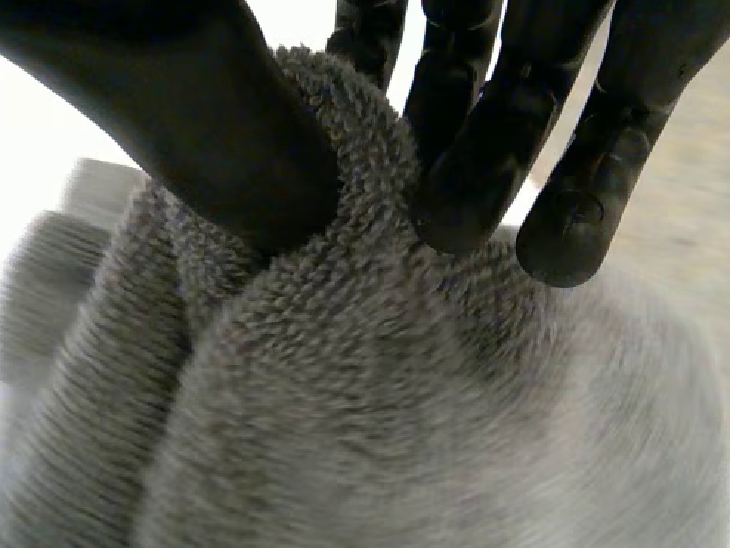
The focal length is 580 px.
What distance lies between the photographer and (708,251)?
56.2 cm

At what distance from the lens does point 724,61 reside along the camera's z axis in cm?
59.4

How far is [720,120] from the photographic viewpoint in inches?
22.99

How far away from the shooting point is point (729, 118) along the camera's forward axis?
0.579 metres

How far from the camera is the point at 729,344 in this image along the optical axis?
53.3 centimetres
